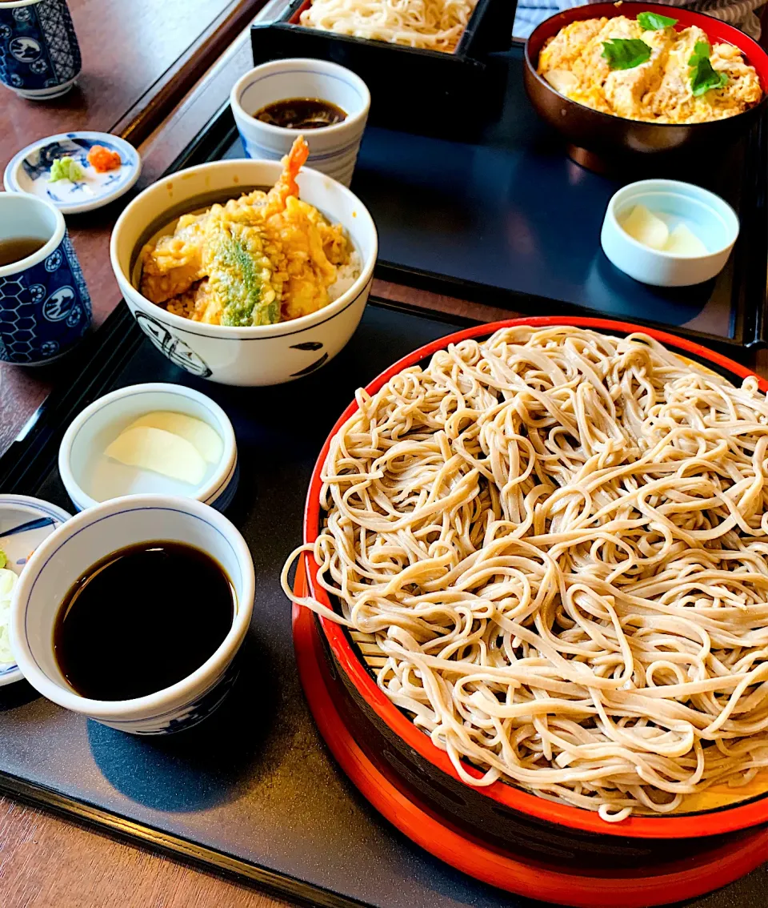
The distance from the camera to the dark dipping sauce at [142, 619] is thirty-nine centimetres.
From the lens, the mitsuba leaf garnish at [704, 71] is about fifty-seven centimetres away.
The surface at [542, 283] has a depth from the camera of fifty-three centimetres.
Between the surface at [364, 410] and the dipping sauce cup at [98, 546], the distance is eleven centimetres.
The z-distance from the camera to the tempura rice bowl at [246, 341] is forty-two centimetres.
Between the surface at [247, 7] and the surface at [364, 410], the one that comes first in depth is the surface at [364, 410].
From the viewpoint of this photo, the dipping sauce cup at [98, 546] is thirty-eight centimetres away.
